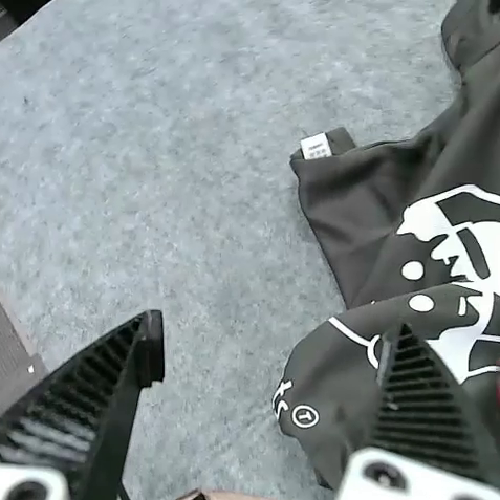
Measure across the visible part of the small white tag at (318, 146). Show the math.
Actual span: about 1.6 cm
Opposite edges: (302, 151), (328, 144)
Apparent span = sqrt((328 - 302)^2 + (151 - 144)^2) = 27 px
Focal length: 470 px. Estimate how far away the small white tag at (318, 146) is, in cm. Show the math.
Distance from the camera = focal length * actual span / apparent span = 470 * 1.6 / 27 = 27.9 cm
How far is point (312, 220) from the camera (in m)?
0.286
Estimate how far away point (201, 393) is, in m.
0.279
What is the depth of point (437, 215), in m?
0.260
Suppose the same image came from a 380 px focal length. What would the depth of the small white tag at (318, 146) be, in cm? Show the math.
Distance from the camera = focal length * actual span / apparent span = 380 * 1.6 / 27 = 22.5 cm
